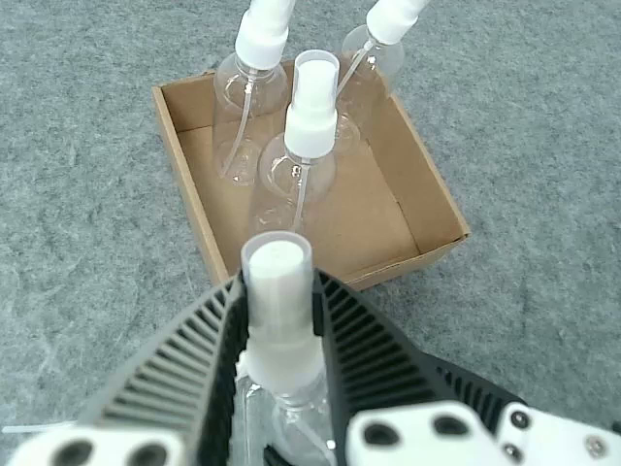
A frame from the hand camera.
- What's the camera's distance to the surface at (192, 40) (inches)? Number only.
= 13.2
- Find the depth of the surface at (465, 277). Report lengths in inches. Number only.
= 11.5
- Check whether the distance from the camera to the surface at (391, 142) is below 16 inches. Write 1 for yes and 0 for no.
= 1
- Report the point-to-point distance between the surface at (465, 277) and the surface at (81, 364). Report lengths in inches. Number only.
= 9.2
